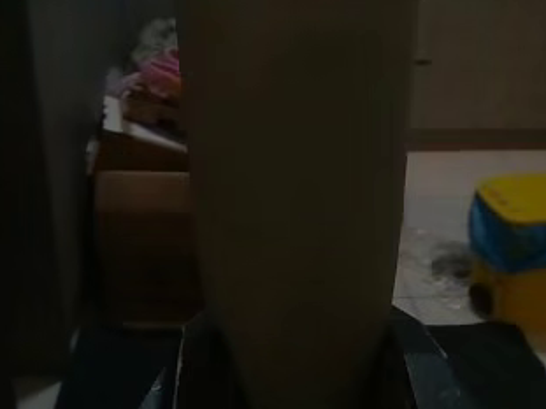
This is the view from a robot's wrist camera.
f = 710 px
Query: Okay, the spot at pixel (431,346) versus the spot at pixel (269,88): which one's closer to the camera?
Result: The spot at pixel (269,88)
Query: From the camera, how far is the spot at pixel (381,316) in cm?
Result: 8.9 centimetres
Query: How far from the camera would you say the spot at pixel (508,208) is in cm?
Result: 124.9 centimetres
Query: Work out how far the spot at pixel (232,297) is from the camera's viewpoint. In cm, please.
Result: 8.1 centimetres
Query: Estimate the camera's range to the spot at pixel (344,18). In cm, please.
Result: 6.4 centimetres
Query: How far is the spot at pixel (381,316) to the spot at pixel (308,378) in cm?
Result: 1.2 centimetres
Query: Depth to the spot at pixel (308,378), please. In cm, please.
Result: 8.5 centimetres
